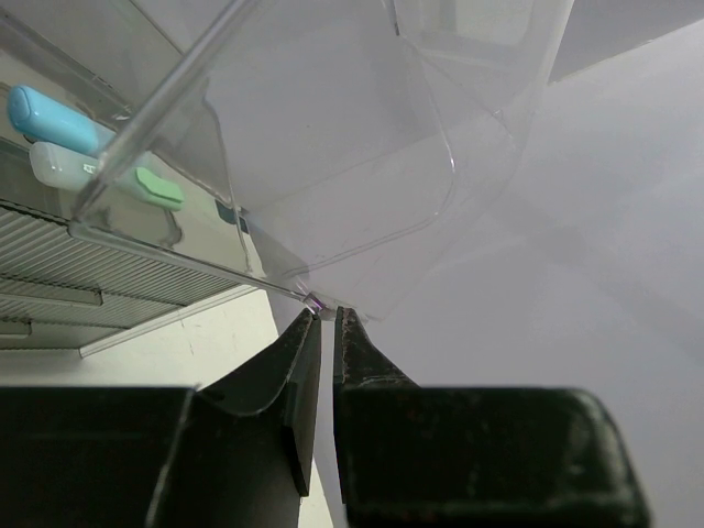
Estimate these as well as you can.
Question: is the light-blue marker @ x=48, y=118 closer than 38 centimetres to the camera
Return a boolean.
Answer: true

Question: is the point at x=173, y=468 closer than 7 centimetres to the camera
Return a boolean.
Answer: true

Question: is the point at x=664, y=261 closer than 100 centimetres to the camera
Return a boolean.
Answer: true

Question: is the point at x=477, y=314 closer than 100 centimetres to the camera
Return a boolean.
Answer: true

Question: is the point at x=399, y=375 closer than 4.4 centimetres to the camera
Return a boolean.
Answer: false

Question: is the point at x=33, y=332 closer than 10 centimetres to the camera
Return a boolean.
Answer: false

